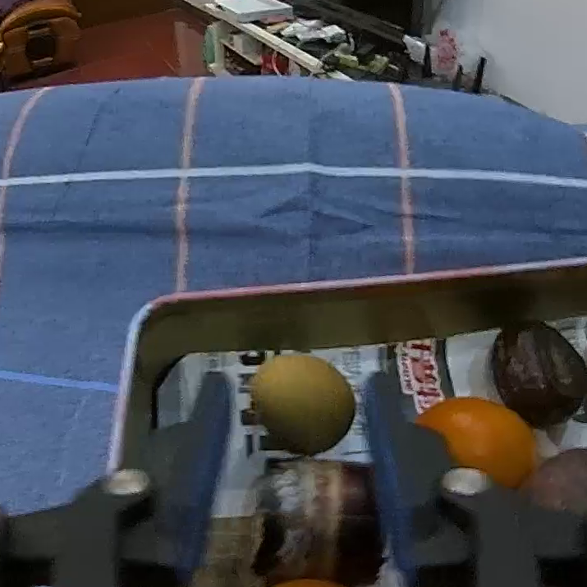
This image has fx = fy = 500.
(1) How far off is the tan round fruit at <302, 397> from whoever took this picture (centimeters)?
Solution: 10.6
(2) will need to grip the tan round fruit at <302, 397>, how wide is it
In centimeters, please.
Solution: 2.1
